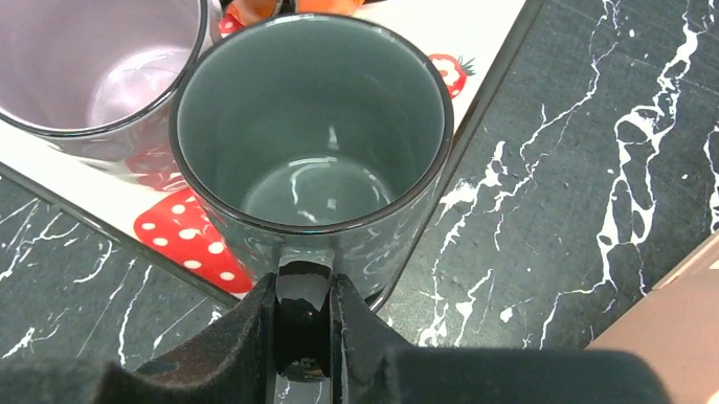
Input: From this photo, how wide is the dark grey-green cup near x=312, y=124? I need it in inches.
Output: 3.2
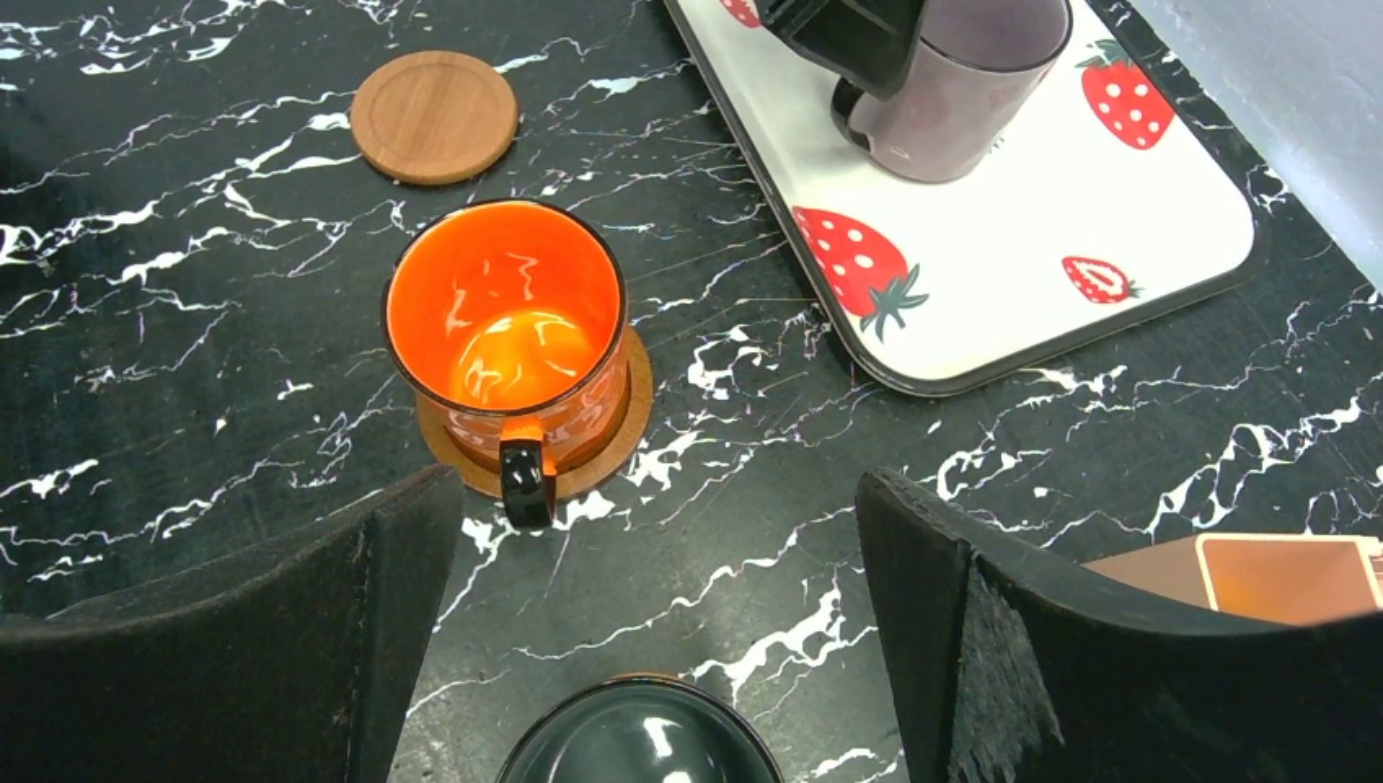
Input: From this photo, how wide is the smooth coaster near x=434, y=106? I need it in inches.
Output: 3.6
